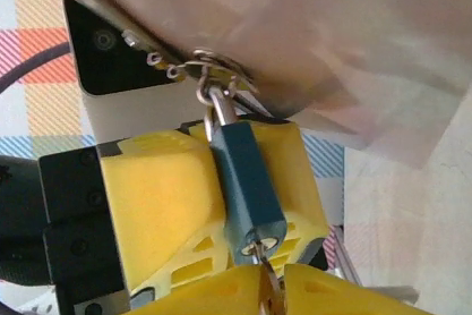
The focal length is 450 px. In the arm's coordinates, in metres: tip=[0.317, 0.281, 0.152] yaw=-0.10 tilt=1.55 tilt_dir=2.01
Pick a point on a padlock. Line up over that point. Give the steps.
Padlock: pixel (249, 185)
Where the gripper would land: right of the image
Gap right in the image ≈ 0.010 m (as if seen from straight overhead; perspective puts the point's pixel left of the landing spot)
Gap up in the image ≈ 0.019 m
Image right, in the arm's axes = (cos(yaw), sin(yaw)) = (cos(-0.10), sin(-0.10)) = (0.995, -0.100)
Image up, in the arm's axes = (-sin(yaw), cos(yaw)) = (0.100, 0.995)
Move = gap right × image right + gap up × image up = 0.010 × (0.995, -0.100) + 0.019 × (0.100, 0.995) = (0.012, 0.018) m
Target = tip + move = (0.317, 0.281) + (0.012, 0.018) = (0.329, 0.299) m
Distance to move = √(0.012² + 0.018²) = 0.022 m
Lined up before moving (within 0.02 m)? 0.022 ≥ 0.02, so no
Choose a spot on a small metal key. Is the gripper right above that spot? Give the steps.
Small metal key: pixel (275, 311)
Where the gripper would land: right of the image
Gap right in the image ≈ 0.001 m
Gap up in the image ≈ -0.005 m
Image right, in the arm's axes = (cos(yaw), sin(yaw)) = (cos(-0.10), sin(-0.10)) = (0.995, -0.100)
Image up, in the arm's axes = (-sin(yaw), cos(yaw)) = (0.100, 0.995)
Move = gap right × image right + gap up × image up = 0.001 × (0.995, -0.100) + (-0.005) × (0.100, 0.995) = (0.000, -0.005) m
Target = tip + move = (0.317, 0.281) + (0.000, -0.005) = (0.317, 0.276) m
Distance to move = √(0.000² + (-0.005)²) = 0.005 m
Lined up (within 0.02 m)? 0.005 < 0.02, so yes
